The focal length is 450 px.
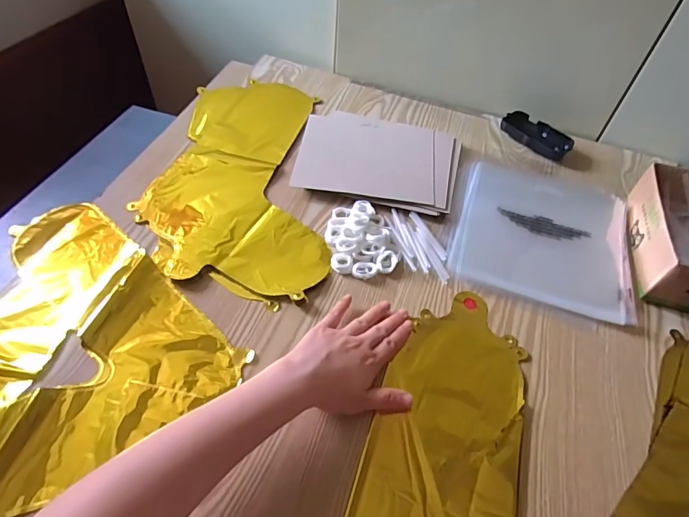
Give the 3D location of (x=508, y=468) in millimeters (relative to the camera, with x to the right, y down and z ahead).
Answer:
(147, 188, 399)

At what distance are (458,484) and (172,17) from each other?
100.8 cm

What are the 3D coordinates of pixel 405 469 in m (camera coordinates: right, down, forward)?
(0.054, 0.186, 0.394)

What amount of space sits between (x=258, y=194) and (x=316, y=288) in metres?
0.170

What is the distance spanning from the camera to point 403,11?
69.5cm

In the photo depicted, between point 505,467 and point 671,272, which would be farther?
point 671,272

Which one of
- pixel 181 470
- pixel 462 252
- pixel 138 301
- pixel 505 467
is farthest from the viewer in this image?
pixel 462 252

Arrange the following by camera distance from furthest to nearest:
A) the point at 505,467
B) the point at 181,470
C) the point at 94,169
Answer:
the point at 94,169, the point at 505,467, the point at 181,470

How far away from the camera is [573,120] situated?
2.376ft

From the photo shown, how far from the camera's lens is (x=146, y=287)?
0.487 m

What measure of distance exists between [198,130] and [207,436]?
494 mm

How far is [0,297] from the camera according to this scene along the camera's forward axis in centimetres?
48.1

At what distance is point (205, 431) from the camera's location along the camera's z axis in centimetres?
32.5

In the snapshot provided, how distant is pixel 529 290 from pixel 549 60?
0.382 meters

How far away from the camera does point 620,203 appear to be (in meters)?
0.632

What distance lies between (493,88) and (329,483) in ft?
2.113

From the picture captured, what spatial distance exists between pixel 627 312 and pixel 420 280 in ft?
0.777

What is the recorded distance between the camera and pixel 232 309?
19.18 inches

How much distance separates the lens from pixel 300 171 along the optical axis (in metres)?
0.610

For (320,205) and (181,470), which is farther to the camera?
(320,205)

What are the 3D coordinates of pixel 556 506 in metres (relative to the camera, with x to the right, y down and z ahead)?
(0.183, 0.215, 0.386)

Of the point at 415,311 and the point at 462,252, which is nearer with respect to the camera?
the point at 415,311

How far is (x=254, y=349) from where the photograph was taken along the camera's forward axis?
457 millimetres
